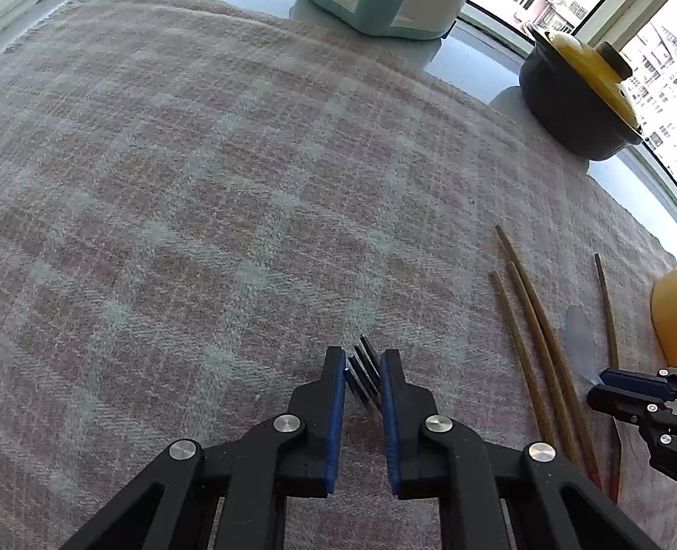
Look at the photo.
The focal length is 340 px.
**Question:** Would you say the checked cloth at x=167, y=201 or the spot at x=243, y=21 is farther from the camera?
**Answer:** spot at x=243, y=21

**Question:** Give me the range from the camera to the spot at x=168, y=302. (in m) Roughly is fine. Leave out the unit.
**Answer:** 0.12

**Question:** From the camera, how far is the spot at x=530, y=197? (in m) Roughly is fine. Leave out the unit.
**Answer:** 0.22

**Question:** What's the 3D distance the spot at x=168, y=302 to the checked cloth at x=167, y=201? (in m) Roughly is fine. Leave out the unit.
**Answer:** 0.05

